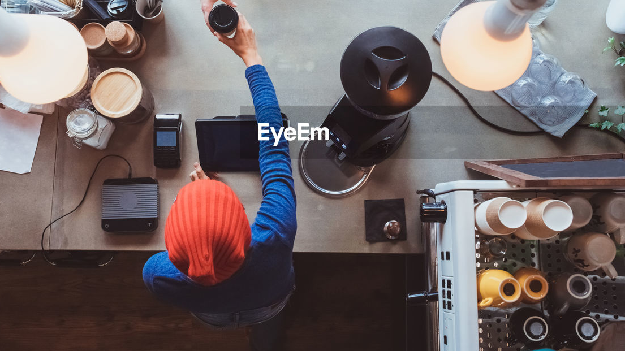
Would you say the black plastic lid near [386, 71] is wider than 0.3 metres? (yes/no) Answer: No.
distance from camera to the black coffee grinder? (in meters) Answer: That's 1.169 metres.
